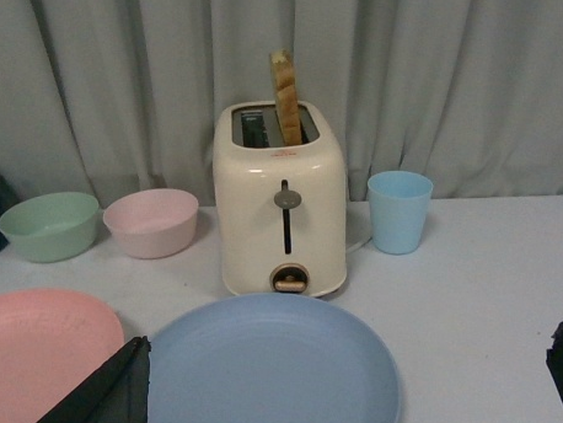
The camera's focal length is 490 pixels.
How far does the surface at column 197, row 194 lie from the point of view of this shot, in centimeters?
About 70.1 cm

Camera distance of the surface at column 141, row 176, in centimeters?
About 67.9 cm

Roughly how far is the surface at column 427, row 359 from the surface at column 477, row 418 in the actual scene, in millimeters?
About 72 mm

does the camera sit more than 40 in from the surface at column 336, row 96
No

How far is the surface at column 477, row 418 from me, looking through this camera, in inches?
About 15.2 in

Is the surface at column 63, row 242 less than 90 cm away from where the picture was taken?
Yes

